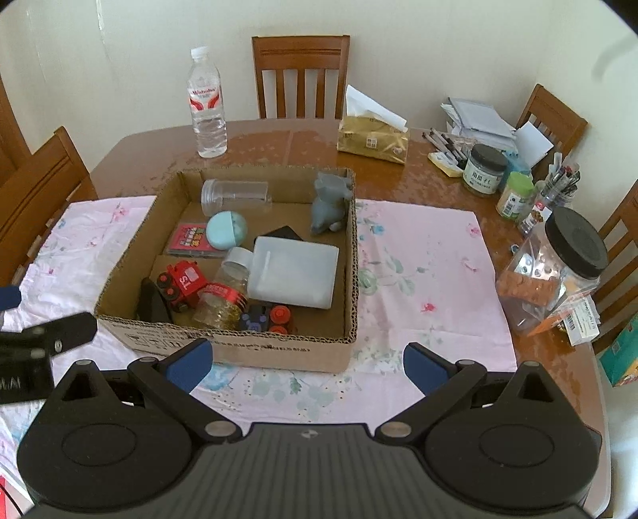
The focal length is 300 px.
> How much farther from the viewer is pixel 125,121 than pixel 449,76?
Looks like 0.191 m.
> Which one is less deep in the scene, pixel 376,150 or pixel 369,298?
It looks like pixel 369,298 is nearer.
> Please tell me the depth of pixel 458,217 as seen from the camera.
Close to 0.424 m.
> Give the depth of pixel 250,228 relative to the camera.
0.391 m or so.
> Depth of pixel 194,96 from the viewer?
Approximately 0.421 m.
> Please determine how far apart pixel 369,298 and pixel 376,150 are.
Looks like 0.310 m.
